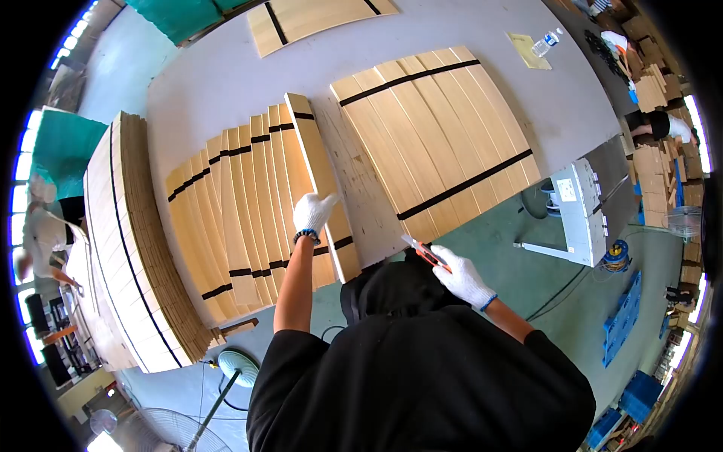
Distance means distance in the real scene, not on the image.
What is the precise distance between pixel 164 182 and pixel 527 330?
3.787 ft

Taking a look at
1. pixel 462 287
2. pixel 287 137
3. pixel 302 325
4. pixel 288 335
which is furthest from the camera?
pixel 287 137

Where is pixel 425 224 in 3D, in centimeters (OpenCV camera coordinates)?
(16.1, -1.7, 61.5)

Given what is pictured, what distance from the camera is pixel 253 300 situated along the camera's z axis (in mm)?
612

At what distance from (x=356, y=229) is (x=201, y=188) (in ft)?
1.668

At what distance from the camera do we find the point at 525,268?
144.6 centimetres

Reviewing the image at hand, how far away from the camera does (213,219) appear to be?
58.3 cm

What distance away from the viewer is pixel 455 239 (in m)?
1.412

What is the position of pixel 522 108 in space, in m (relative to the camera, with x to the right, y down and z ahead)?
(0.582, -0.454, 0.622)

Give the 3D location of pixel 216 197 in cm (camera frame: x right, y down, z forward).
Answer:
(-44.8, -10.0, 58.4)

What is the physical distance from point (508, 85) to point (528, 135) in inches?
8.06

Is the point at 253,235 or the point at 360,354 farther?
the point at 253,235

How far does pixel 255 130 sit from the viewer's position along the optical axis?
0.581 m

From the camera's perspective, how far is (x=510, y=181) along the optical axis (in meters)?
0.613

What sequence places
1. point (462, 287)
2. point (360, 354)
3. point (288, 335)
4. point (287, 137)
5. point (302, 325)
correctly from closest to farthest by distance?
point (360, 354), point (288, 335), point (302, 325), point (462, 287), point (287, 137)

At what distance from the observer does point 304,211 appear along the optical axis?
517 mm

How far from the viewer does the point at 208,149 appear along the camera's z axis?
1.922 ft

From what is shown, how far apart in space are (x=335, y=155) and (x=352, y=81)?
24.5 centimetres

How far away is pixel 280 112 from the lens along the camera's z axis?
0.581m

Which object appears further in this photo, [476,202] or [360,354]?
[476,202]

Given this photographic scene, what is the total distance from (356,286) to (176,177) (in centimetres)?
71.9

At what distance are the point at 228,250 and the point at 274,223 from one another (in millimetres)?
169
